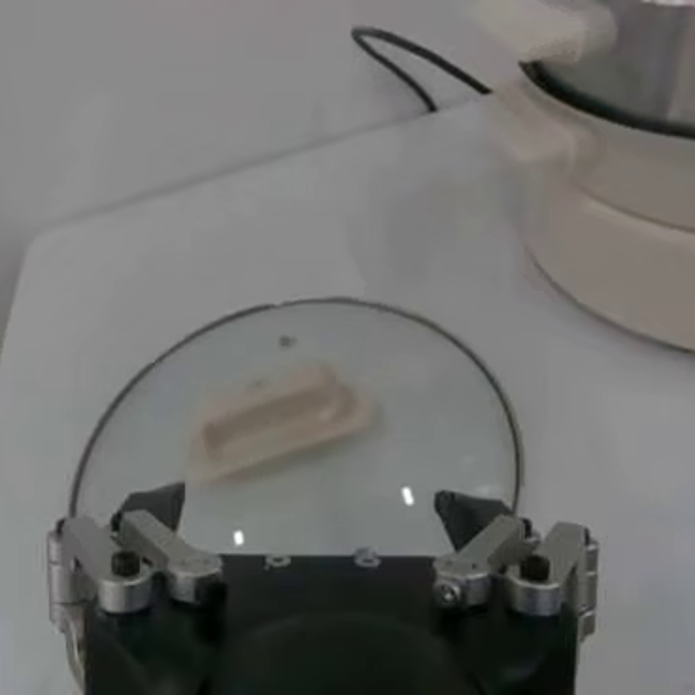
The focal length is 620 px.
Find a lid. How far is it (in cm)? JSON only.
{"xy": [320, 410], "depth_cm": 36.7}
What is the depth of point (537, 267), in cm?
46.7
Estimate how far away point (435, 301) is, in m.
0.464
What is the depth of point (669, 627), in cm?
28.4
